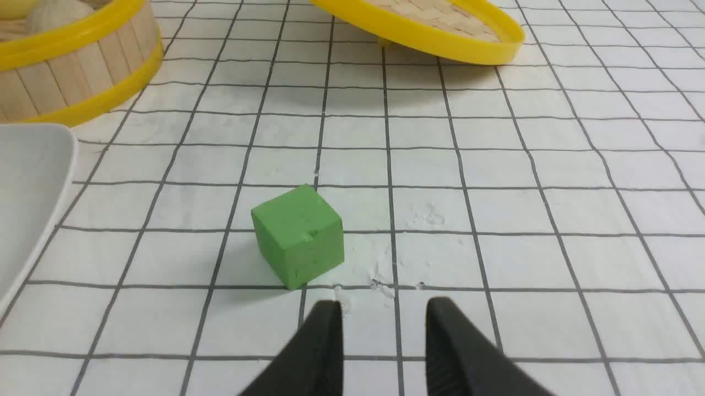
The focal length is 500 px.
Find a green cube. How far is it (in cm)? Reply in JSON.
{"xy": [298, 236], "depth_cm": 24.1}
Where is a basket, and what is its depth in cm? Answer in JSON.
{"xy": [77, 66], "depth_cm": 34.5}
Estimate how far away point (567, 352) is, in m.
0.238
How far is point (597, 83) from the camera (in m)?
0.416
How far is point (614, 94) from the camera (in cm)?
40.3
